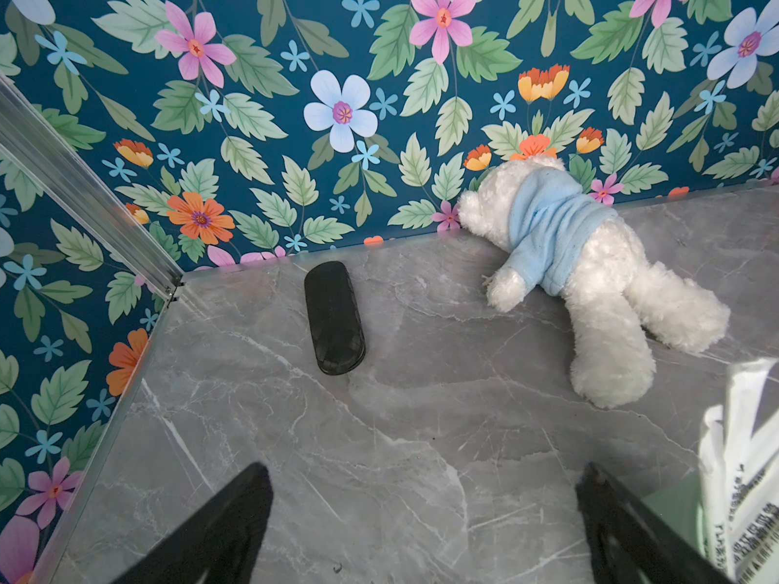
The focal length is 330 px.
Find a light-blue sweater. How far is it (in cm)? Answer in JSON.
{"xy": [557, 215], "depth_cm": 35.4}
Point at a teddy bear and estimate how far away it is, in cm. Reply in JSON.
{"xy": [569, 242], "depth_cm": 34.2}
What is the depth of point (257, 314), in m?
0.460
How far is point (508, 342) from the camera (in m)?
0.390
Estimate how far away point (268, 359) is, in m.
0.414
